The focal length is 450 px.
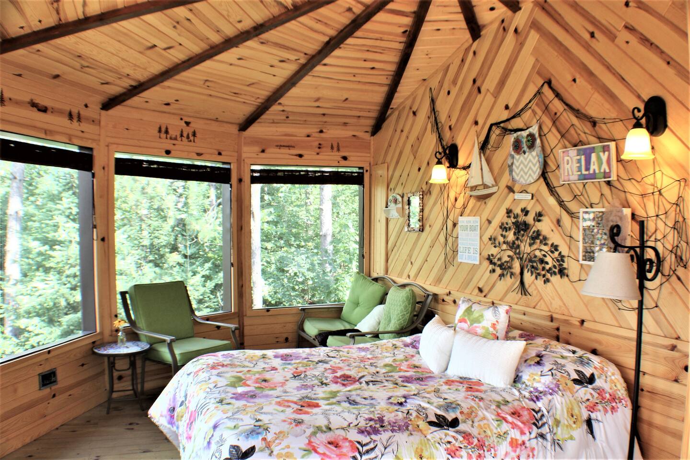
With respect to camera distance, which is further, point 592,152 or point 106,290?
point 106,290

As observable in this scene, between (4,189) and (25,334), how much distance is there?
1076 millimetres

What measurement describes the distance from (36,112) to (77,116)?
37 centimetres

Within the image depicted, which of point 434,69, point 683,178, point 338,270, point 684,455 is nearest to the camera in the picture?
point 684,455

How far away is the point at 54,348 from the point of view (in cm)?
345

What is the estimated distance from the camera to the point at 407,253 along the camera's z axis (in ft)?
15.0

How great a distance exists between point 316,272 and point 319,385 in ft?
9.07

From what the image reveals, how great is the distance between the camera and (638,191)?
2.42 m

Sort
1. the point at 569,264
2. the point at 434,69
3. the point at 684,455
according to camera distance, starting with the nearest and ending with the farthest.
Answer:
1. the point at 684,455
2. the point at 569,264
3. the point at 434,69

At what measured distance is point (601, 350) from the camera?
2604mm

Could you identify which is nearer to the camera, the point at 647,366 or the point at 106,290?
the point at 647,366

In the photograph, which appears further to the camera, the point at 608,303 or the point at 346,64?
the point at 346,64

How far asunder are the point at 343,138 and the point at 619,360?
357 centimetres

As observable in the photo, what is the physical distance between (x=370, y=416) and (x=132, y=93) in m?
3.37

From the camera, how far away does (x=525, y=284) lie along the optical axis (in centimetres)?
310

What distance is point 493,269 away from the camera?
3.38 metres

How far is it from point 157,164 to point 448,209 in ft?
9.30

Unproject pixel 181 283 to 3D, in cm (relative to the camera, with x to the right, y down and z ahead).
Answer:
(-161, 53, 439)

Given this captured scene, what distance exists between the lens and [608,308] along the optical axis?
8.43 feet

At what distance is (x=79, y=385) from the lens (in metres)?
3.70

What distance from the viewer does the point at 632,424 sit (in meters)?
2.29

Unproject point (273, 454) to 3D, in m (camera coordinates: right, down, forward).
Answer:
(-0.29, 0.90, 1.80)

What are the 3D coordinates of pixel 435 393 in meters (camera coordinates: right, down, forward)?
(0.47, 0.85, 2.34)
